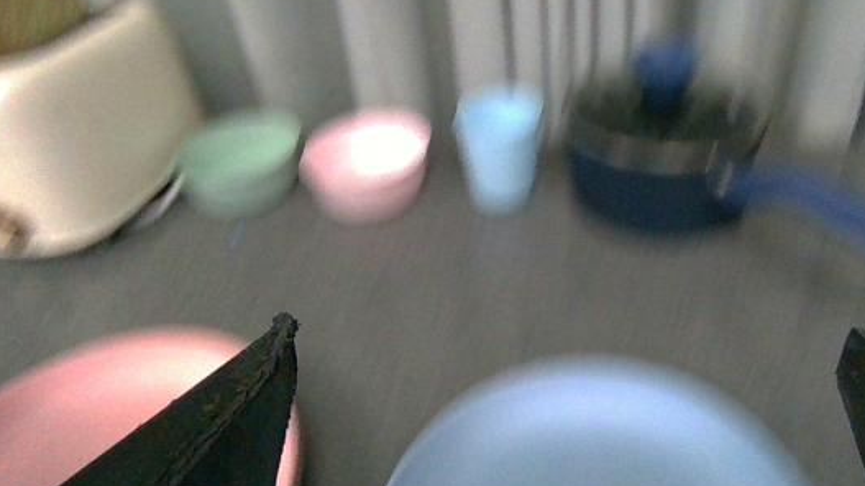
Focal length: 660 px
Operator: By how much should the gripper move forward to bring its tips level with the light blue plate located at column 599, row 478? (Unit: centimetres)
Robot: About 15.7 cm.
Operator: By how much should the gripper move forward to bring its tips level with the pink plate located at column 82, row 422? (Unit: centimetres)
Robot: About 19.7 cm.
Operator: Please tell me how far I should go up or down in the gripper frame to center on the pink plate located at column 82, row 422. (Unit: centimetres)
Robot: The up/down offset of the pink plate located at column 82, row 422 from the tool axis, in the tool frame, is 24.6 cm down.
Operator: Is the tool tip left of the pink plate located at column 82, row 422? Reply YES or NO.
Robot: NO
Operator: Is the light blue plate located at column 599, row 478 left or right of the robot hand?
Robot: Looks like right.
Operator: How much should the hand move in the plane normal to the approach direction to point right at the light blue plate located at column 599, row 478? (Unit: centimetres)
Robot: It's 4.1 cm to the right and 24.2 cm down in the gripper's frame.
